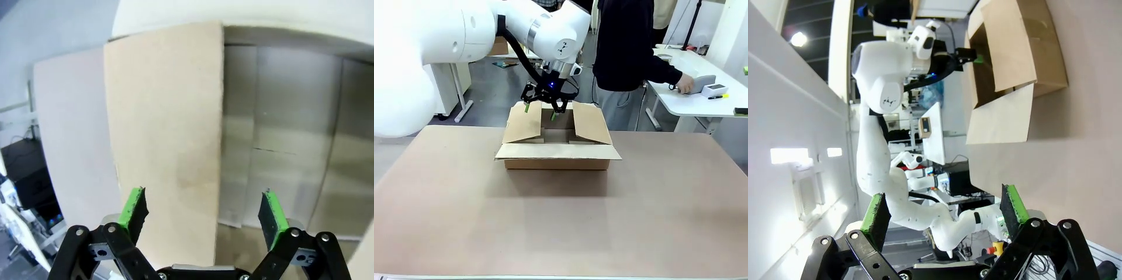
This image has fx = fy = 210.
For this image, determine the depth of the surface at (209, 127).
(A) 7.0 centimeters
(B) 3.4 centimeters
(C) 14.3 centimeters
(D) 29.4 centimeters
C
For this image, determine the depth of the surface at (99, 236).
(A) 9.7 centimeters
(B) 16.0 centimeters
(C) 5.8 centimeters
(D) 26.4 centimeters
A
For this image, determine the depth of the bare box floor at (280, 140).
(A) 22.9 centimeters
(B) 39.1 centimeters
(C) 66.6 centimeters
A
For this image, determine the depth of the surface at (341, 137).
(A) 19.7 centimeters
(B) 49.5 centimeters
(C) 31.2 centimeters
A
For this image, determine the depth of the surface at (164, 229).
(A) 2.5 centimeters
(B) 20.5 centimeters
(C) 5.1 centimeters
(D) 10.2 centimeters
B
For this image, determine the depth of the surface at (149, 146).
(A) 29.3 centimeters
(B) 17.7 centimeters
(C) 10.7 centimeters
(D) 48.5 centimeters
B
